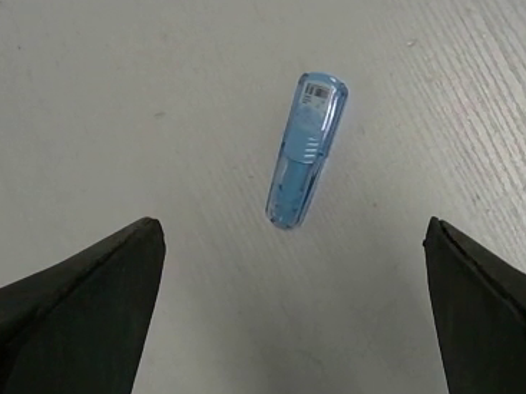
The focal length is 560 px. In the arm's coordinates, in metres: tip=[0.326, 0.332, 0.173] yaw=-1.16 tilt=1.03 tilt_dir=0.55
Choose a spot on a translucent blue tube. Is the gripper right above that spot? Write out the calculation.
Translucent blue tube: pixel (321, 95)
Where the gripper would land: (370, 238)
Gap right in the image ≈ -0.024 m
Gap up in the image ≈ 0.075 m
Image right, in the arm's axes = (cos(yaw), sin(yaw)) = (cos(-1.16), sin(-1.16)) = (0.399, -0.917)
Image up, in the arm's axes = (-sin(yaw), cos(yaw)) = (0.917, 0.399)
Move = gap right × image right + gap up × image up = -0.024 × (0.399, -0.917) + 0.075 × (0.917, 0.399) = (0.059, 0.052) m
New position = tip + move = (0.326, 0.332) + (0.059, 0.052) = (0.385, 0.384) m
Length of the move = √(0.059² + 0.052²) = 0.079 m
Lined up (within 0.02 m)? 0.079 ≥ 0.02, so no
